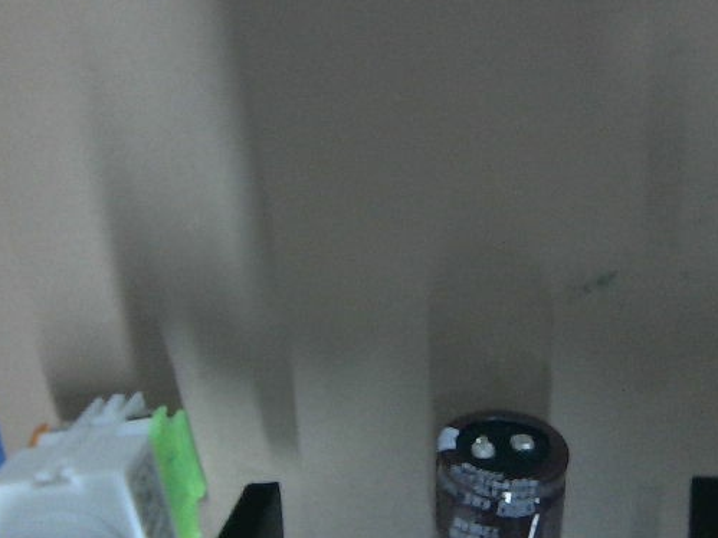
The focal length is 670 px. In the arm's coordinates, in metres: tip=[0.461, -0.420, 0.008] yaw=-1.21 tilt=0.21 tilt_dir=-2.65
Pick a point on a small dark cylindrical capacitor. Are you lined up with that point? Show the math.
Small dark cylindrical capacitor: at (502, 461)
Going straight down, the gripper lands at: (479, 494)
Error right in the picture ~ 0.005 m
Error up in the picture ~ 0.013 m
Picture right, in the arm's axes = (cos(yaw), sin(yaw)) = (cos(-1.21), sin(-1.21)) = (0.353, -0.936)
Picture up, in the arm's axes = (-sin(yaw), cos(yaw)) = (0.936, 0.353)
Move = error right * picture right + error up * picture up = 0.005 * (0.353, -0.936) + 0.013 * (0.936, 0.353) = (0.014, 0.000) m
New position = tip + move = (0.461, -0.420) + (0.014, 0.000) = (0.475, -0.420) m
Distance to move = sqrt(0.014**2 + 0.000**2) = 0.014 m
Lined up (within 0.02 m)? 0.014 < 0.02, so yes
